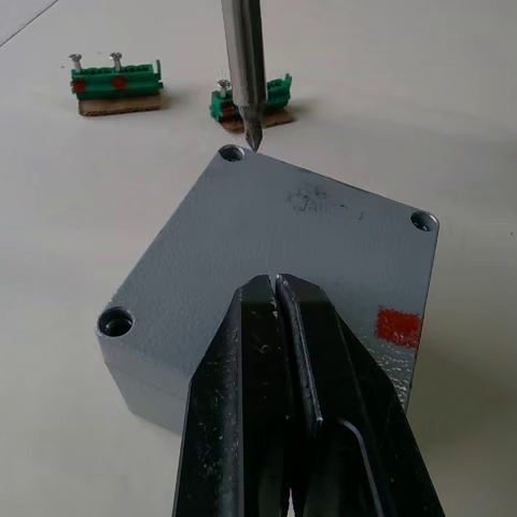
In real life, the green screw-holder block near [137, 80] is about 5 centimetres long.
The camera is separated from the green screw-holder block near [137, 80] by 23 centimetres.
